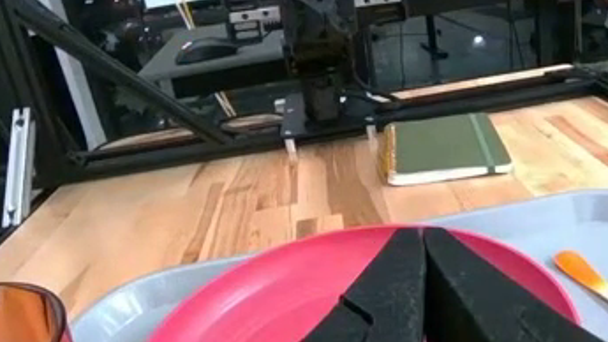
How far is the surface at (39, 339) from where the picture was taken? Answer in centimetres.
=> 18.4 cm from the camera.
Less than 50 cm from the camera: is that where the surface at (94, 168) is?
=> Nope
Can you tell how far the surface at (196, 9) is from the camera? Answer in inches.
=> 124.2 in or so.
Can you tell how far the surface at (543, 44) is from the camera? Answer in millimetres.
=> It's 2428 mm away.
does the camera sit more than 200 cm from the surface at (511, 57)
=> Yep
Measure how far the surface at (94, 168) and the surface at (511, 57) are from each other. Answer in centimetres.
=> Straight line: 314.9 cm.
